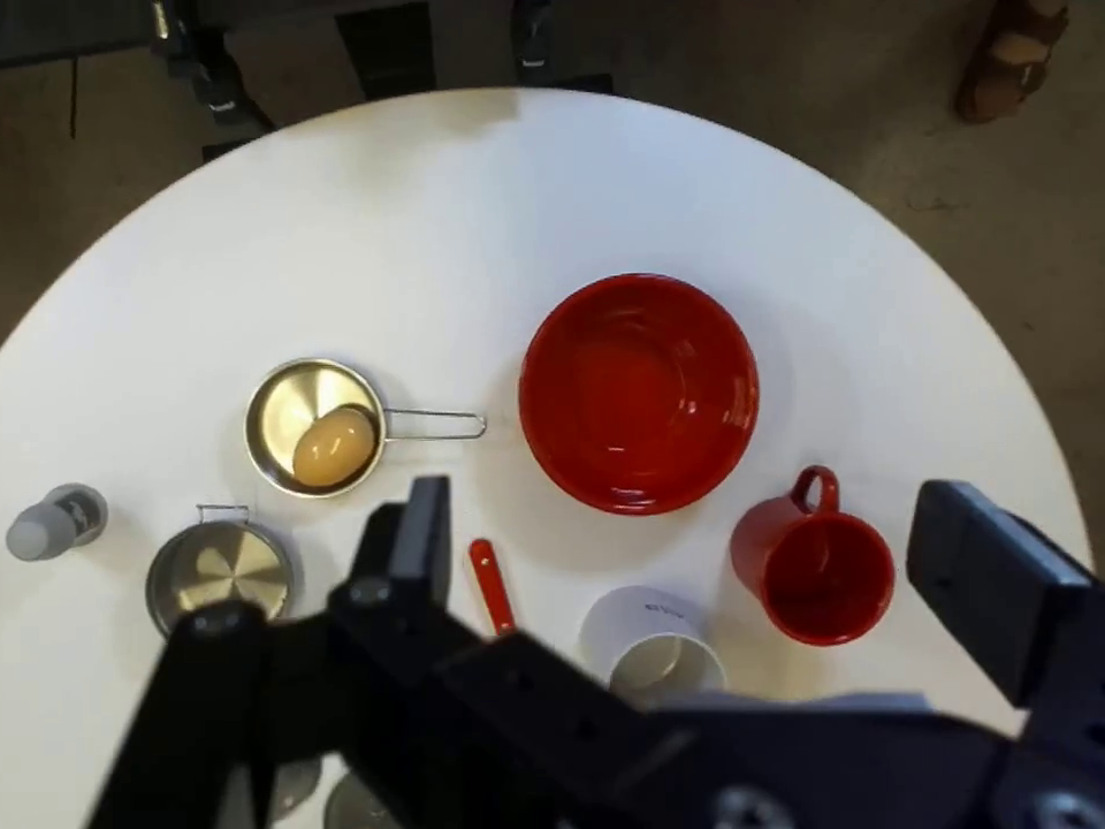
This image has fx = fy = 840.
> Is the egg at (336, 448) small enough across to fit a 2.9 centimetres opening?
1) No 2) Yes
1)
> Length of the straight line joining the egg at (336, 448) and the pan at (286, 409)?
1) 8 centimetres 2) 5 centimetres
2)
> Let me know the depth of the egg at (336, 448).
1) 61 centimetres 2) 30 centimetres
1)
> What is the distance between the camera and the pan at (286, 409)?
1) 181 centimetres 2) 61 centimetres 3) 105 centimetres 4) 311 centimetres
2)
